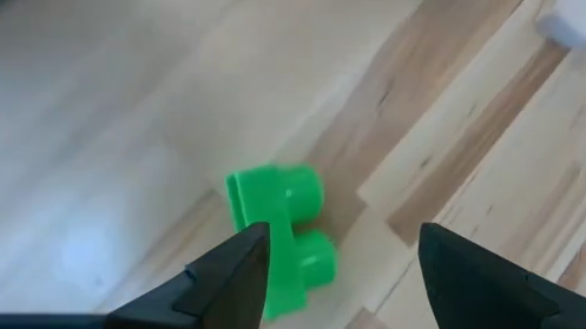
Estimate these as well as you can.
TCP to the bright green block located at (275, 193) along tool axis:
2.2 in.
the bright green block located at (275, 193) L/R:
Left.
